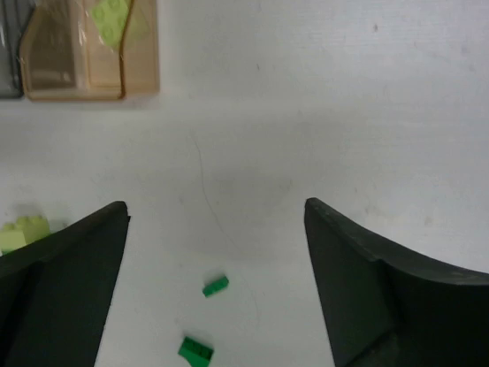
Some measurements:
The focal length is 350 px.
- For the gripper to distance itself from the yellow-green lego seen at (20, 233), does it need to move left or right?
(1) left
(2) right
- (2) right
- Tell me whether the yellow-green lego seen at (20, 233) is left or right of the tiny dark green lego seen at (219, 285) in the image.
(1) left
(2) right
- (1) left
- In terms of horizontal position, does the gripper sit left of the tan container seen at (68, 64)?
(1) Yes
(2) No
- (2) No
